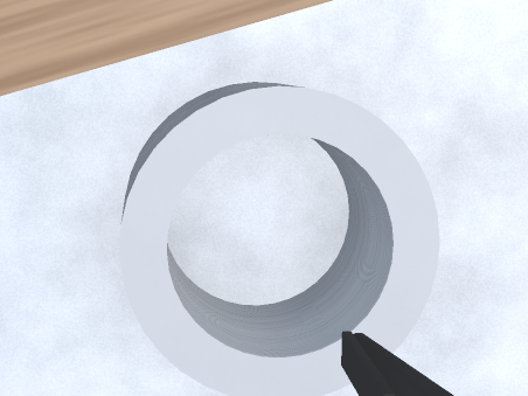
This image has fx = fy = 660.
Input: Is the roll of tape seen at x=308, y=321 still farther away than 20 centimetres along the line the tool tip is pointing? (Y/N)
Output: N
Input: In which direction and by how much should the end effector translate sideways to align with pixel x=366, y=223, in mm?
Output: 74 millimetres right
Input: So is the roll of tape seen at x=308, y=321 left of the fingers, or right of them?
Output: Right
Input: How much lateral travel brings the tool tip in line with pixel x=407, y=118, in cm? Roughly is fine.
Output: 10 centimetres right
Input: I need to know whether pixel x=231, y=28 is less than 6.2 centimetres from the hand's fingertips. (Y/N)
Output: N
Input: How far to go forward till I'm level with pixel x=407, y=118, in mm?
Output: 110 millimetres
